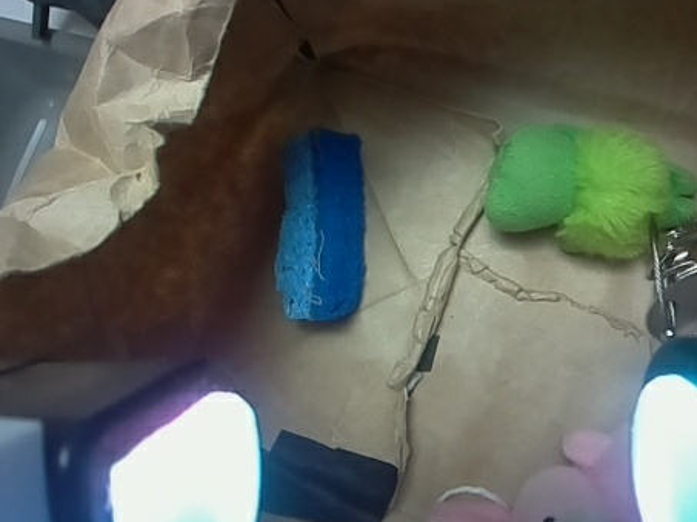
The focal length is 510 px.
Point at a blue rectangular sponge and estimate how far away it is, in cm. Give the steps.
Location: (322, 239)
Opposite edges: (320, 130), (320, 321)
Span in the image = 321 − 130 = 191 px
True span ≈ 6.7 cm
Depth = focal length × true span ÷ span in the image = 510 × 6.7 ÷ 191 = 17.9 cm
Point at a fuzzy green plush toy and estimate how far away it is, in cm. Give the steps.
Location: (599, 185)
Opposite edges: (586, 253), (604, 129)
Span in the image = √((604 − 586)² + (253 − 129)²) = 125 px
True span ≈ 4.1 cm
Depth = focal length × true span ÷ span in the image = 510 × 4.1 ÷ 125 = 16.7 cm
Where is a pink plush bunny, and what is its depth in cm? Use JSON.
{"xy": [571, 521], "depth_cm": 14.2}
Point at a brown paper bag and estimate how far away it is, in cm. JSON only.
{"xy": [694, 0], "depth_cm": 15.0}
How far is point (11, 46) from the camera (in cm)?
28.7
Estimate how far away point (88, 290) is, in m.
0.136
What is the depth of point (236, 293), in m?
0.200
